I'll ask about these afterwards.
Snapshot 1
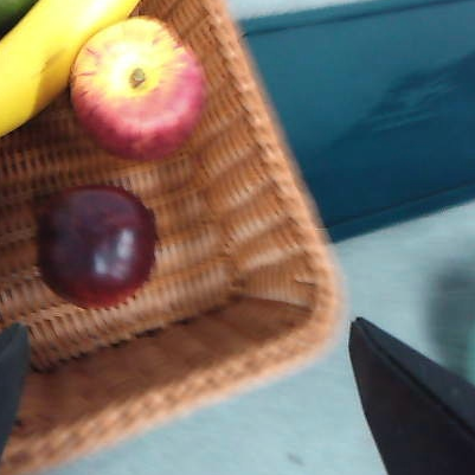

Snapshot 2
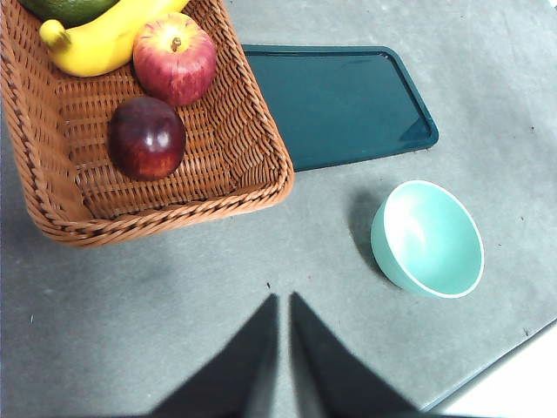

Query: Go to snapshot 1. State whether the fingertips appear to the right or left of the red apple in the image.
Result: right
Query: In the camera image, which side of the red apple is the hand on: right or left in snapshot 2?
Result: right
